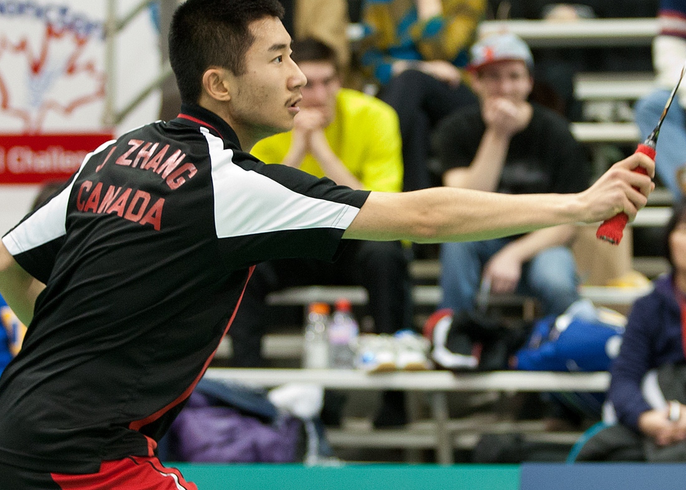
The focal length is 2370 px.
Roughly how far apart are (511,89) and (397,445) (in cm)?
167

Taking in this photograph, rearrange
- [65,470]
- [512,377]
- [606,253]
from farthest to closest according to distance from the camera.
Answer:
1. [606,253]
2. [512,377]
3. [65,470]

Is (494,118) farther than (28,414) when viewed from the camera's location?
Yes

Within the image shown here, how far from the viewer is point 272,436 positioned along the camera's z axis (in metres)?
9.08

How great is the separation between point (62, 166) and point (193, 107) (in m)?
7.88

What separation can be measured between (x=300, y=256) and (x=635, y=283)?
6480 mm

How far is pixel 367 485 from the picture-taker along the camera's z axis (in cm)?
749

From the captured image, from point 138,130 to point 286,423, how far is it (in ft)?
14.1

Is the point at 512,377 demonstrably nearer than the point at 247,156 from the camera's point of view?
No

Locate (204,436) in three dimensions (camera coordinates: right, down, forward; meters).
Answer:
(-0.52, 0.72, 8.93)

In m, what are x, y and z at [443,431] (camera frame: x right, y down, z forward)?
(0.43, 0.79, 10.07)

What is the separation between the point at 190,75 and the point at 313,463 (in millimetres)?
4591

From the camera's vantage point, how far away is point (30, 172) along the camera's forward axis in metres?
12.8

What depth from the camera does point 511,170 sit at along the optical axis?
1064 centimetres

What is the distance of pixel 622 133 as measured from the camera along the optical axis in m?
12.6

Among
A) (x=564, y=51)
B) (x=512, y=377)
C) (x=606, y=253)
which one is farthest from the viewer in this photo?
(x=564, y=51)

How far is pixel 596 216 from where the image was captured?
4.76 meters

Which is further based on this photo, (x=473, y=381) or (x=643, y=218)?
(x=643, y=218)

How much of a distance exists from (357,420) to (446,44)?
1957mm

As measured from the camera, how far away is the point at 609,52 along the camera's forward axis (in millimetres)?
14676

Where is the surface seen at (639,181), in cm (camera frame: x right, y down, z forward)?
(60, -13, 479)

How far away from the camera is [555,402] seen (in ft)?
33.5

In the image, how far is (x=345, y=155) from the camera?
1087 centimetres
